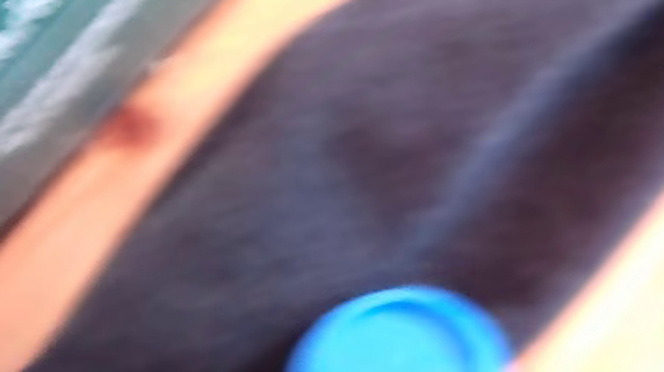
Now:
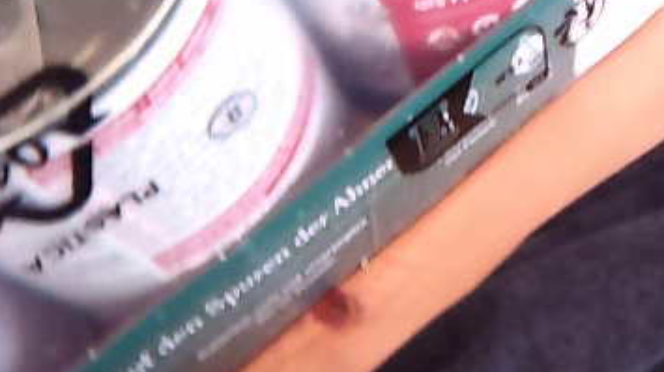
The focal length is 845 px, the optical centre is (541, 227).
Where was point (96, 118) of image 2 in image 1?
out of view
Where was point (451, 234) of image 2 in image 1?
[265, 12]
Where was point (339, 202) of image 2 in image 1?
out of view
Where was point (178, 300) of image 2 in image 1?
out of view
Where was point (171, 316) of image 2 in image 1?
out of view
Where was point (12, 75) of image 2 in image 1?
out of view
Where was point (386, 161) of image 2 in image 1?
out of view
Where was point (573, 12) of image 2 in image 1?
out of view
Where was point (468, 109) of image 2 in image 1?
out of view
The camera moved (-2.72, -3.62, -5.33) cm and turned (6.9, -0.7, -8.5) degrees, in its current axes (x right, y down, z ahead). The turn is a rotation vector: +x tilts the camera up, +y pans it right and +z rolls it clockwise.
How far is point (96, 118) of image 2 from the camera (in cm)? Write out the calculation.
Same point in image 1: out of view, so can't triangulate
Depth ≈ 15.1 cm
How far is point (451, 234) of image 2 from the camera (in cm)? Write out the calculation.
Same point in image 1: (265, 12)
Lens distortion: small
Corrected for the turn = (265, 12) rotated by (-6.9, 0.7, 8.5) degrees = (310, 82)
Shift in y = 82 − 234 = -152 px
Pixels from centre = 82 − 227 = -145 px
Depth = (focal length × move down − pixels from centre × move ahead) / shift = (845 × (-3.62) − (-145) × (-5.33)) / (-152) = (-3058.9 − 772.85) / (-152) = -3831.75 / (-152) = 25.2 cm
